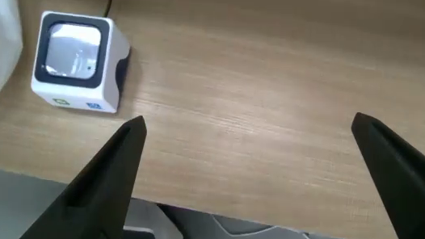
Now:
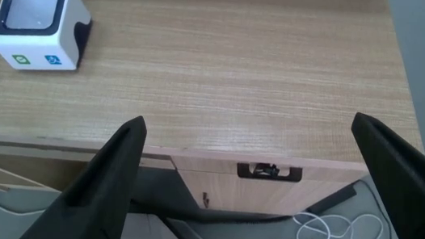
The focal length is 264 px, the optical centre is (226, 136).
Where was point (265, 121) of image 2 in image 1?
[303, 190]
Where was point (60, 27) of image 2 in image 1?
[103, 79]
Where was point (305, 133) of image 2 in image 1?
[340, 207]
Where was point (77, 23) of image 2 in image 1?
[118, 63]
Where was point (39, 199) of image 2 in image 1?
hidden
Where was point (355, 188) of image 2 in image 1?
hidden
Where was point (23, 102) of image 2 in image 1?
[64, 144]
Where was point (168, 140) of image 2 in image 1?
[207, 202]
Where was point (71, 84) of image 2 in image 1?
[111, 128]
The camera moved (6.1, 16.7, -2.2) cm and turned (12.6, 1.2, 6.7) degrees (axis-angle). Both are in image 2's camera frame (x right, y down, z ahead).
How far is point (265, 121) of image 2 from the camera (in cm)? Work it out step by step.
In image 1: (303, 190)
Lens distortion: small
Without the rotation = (303, 190) rotated by (-12.6, -1.2, -6.7) degrees = (312, 244)
Shift in y = 244 - 121 = 123 px
Pixels from centre = 244 - 136 = 108 px
Depth = (focal length * move down - pixels from centre * move ahead) / shift = (264 * 16.7 - 108 * (-2.2)) / 123 = (4408.8 - (-237.6)) / 123 = 4646.4 / 123 = 37.8 cm
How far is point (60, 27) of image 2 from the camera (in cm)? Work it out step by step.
In image 1: (103, 79)
Lens distortion: small
Without the rotation = (103, 79) rotated by (-12.6, -1.2, -6.7) degrees = (96, 152)
Shift in y = 152 - 27 = 125 px
Pixels from centre = 152 - 136 = 16 px
Depth = (focal length * move down - pixels from centre * move ahead) / shift = (264 * 16.7 - 16 * (-2.2)) / 125 = (4408.8 - (-35.2)) / 125 = 4444 / 125 = 35.6 cm
